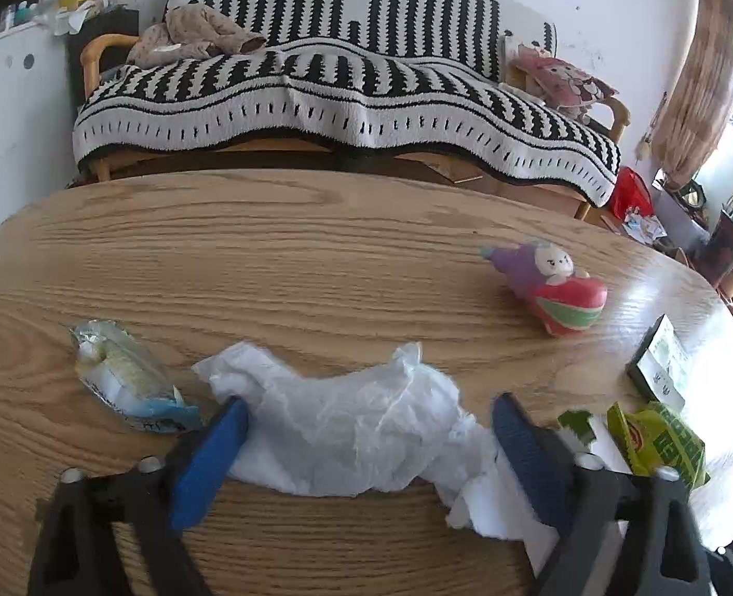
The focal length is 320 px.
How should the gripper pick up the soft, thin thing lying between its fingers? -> Gently, so it doesn't tear
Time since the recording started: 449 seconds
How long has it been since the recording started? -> 449 seconds
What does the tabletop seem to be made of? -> Wood, or a wood-look material
which of point 537,496 and point 292,432 does the camera see from farther away -> point 292,432
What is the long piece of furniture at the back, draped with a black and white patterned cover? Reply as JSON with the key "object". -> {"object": "sofa"}
